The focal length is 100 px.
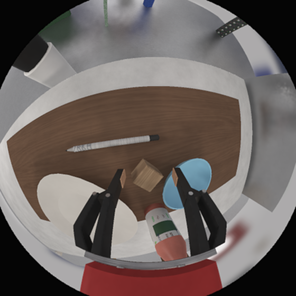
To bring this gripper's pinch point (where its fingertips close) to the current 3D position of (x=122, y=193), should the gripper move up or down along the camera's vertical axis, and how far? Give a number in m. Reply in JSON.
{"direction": "down", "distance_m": 0.047}

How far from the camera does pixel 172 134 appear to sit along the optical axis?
0.16 meters

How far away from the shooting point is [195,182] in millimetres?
182

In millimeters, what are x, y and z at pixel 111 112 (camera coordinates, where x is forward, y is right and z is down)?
(129, -52, -51)

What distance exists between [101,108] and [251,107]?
1.798 feet

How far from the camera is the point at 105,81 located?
11.6 centimetres

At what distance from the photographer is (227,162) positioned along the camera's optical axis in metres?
0.21

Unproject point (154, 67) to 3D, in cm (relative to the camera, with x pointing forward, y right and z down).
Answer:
(12.7, 1.1, -13.5)

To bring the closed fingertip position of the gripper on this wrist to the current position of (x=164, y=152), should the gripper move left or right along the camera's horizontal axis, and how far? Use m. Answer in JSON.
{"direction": "right", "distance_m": 0.026}

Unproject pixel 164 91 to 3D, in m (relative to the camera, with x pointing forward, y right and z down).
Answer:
(0.139, 0.028, -0.091)

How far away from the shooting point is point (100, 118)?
0.415 feet

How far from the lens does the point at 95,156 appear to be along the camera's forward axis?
0.14 meters

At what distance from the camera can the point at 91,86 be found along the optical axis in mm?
113

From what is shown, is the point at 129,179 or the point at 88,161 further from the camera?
the point at 129,179

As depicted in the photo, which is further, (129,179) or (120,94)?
(129,179)

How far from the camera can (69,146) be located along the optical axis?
0.399 feet

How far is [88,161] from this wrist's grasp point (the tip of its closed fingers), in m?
0.10

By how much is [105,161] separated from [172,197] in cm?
14.0

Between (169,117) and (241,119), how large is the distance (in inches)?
10.93

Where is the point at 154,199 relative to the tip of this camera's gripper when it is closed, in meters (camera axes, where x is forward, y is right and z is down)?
(0.046, 0.013, 0.068)

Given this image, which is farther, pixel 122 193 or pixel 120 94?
pixel 122 193

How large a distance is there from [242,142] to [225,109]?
0.16 m

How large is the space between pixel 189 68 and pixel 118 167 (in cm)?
22.8

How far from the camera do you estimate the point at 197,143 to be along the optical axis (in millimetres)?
173

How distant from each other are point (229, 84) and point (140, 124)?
28.8 cm
